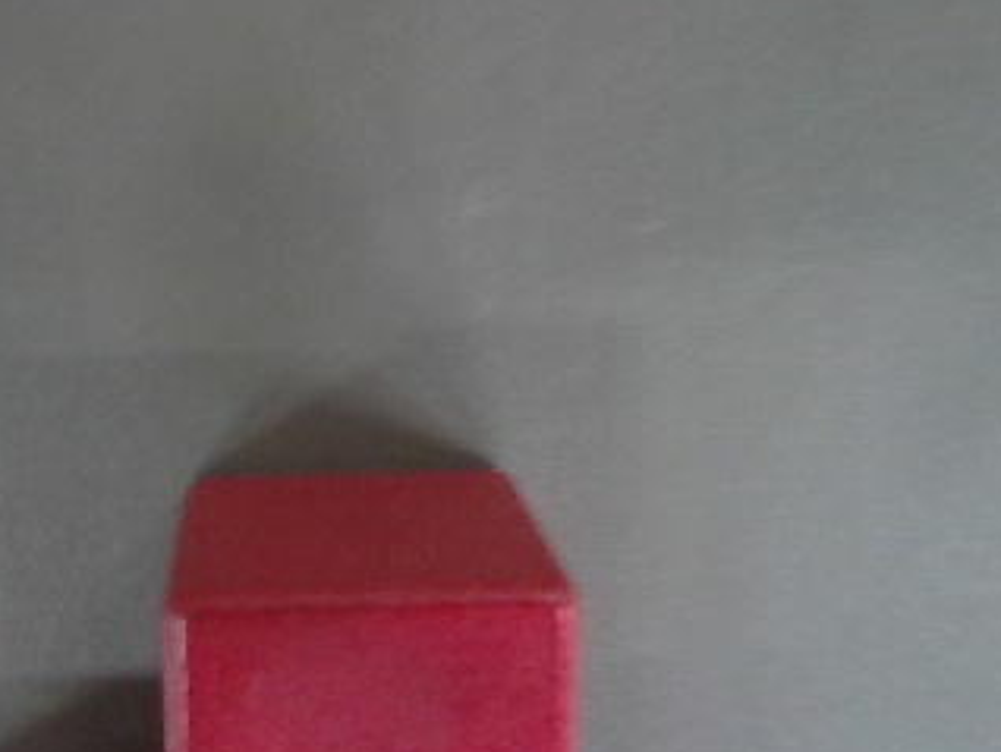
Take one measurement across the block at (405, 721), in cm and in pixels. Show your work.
Physical span ≈ 4.8 cm
Endpoints: (168, 726), (574, 718)
Span in pixels = √((574 - 168)² + (726 - 718)²) = 406 px
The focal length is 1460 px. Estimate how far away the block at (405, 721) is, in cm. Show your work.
Distance = focal length · physical span / span in pixels = 1460 · 4.8 / 406 = 17.3 cm
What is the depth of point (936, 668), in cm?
23.7
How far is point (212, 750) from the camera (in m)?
0.171
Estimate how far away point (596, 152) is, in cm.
21.9
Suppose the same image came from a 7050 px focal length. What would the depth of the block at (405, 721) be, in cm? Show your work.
Distance = focal length · physical span / span in pixels = 7050 · 4.8 / 406 = 83.3 cm
